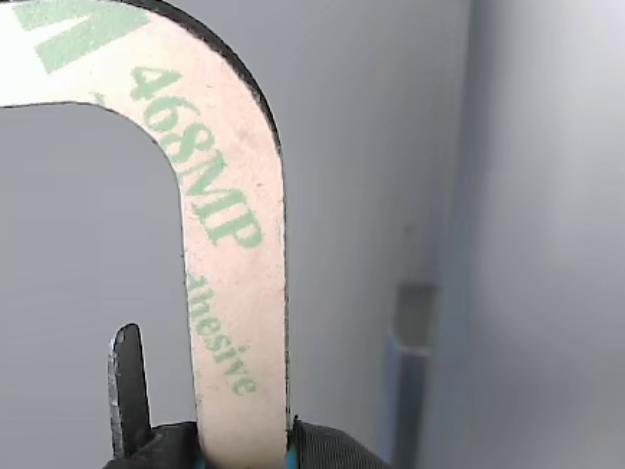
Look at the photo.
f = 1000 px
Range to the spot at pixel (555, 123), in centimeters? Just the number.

21.5

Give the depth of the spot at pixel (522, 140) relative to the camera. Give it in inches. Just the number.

8.6

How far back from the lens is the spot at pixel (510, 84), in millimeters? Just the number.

212

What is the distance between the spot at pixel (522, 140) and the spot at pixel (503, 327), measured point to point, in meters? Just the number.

0.049

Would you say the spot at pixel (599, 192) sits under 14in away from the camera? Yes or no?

yes

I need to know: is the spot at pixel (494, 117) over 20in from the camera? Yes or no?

no

